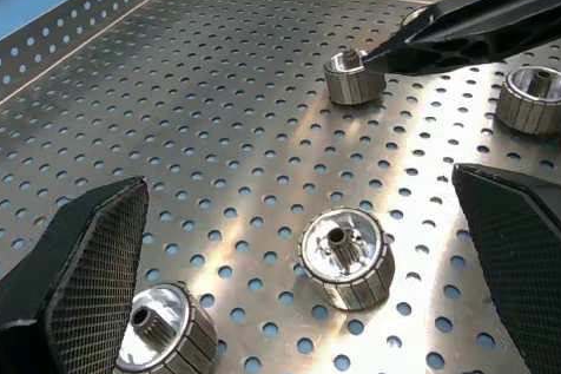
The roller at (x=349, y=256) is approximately 3.3 cm in width.
